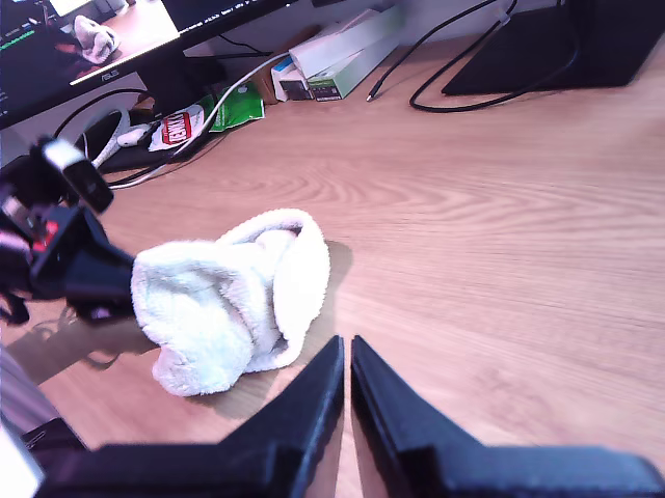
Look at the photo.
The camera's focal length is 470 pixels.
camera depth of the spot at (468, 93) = 47.5 cm.
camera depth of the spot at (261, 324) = 27.8 cm.
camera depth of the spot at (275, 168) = 53.8 cm.
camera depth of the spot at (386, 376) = 10.4 cm.
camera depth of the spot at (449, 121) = 45.1 cm.
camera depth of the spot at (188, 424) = 29.8 cm.
